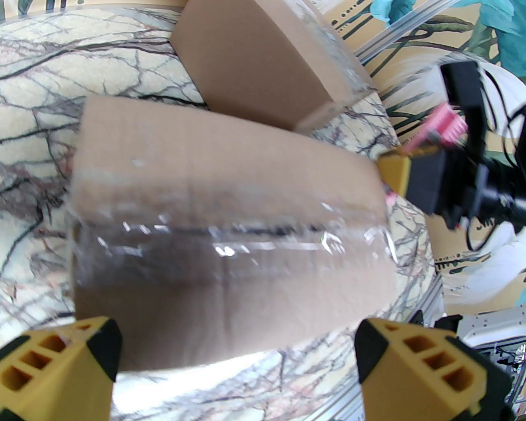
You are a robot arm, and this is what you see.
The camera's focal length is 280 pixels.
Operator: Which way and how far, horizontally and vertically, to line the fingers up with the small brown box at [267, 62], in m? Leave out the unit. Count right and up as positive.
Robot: [+0.045, +0.094]
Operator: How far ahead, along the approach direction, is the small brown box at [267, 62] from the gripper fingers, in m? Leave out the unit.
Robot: 0.229
